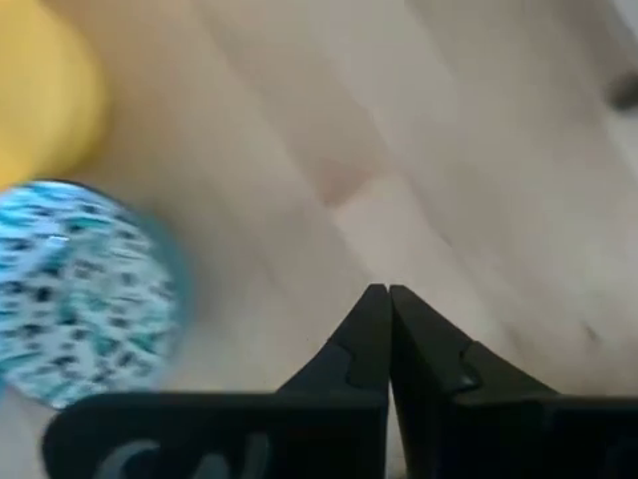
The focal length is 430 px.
The distance from the camera to the grey-green bowl at column 65, row 293 is 24.6 centimeters.
Measured from the camera, pixel column 629, row 354 is 21.1 centimeters away.
Pixel column 39, row 151 appears at a camera distance of 22.7 centimeters.
